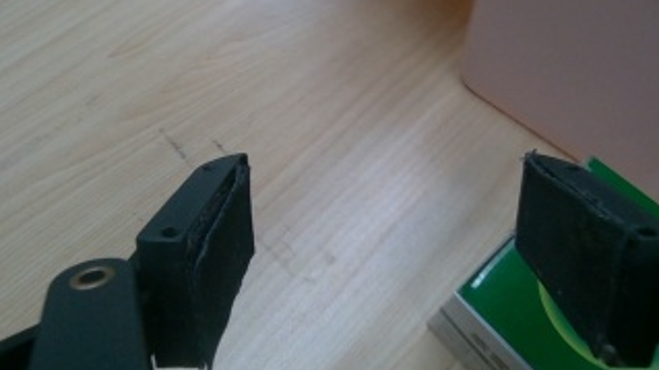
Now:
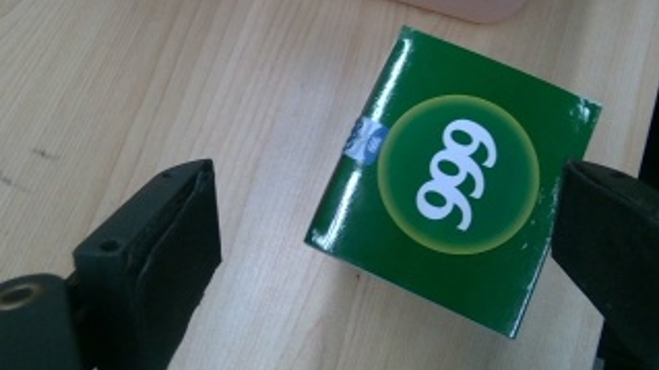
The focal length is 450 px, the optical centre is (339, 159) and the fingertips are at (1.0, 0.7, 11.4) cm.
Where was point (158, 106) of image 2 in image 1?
[326, 149]
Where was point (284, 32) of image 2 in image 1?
[452, 135]
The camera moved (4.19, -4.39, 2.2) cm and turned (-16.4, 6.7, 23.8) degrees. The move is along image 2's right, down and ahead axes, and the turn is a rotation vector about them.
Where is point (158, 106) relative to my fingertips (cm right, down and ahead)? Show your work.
Match in image 1: (326, 149)
Lens distortion: small
Without the rotation = (326, 149) rotated by (16.4, -6.7, -23.8) degrees = (242, 36)
Parallax in x = 242 - 158 = 84 px
Pixels from centre = 242 - 339 = -97 px
Depth = (focal length * move right - pixels from centre * move ahead) / parallax = (450 * 4.19 - (-97) * 2.2) / 84 = (1885.5 - (-213.4)) / 84 = 2098.9 / 84 = 25.0 cm
Right of the camera = (x - centre x) * depth / focal length = (158 - 339) * 25.0 / 450 = -10.1 cm
Down from the camera = (y - centre y) * depth / focal length = (106 - 159) * 25.0 / 450 = -2.9 cm
From the fingertips = (right, down, depth) - fingertips = (-10.1, -2.9, 25.0) - (1.0, 0.7, 11.4) = (-11.1, -3.6, 13.6) cm
Would closing now pinch that exact spot? no
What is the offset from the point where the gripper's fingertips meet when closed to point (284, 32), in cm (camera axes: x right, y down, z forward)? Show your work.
Match in image 1: (452, 135)
Lens distortion: small
Without the rotation = (452, 135) rotated by (16.4, -6.7, -23.8) degrees = (357, -30)
Parallax in x = 357 - 284 = 73 px
Pixels from centre = 357 - 339 = 18 px
Depth = (focal length * move right - pixels from centre * move ahead) / parallax = (450 * 4.19 - 18 * 2.2) / 73 = (1885.5 - 39.6) / 73 = 1845.9 / 73 = 25.3 cm
Right of the camera = (x - centre x) * depth / focal length = (284 - 339) * 25.3 / 450 = -3.1 cm
Down from the camera = (y - centre y) * depth / focal length = (32 - 159) * 25.3 / 450 = -7.1 cm
From the fingertips = (right, down, depth) - fingertips = (-3.1, -7.1, 25.3) - (1.0, 0.7, 11.4) = (-4.1, -7.8, 13.9) cm
Would closing now pinch that exact spot? no
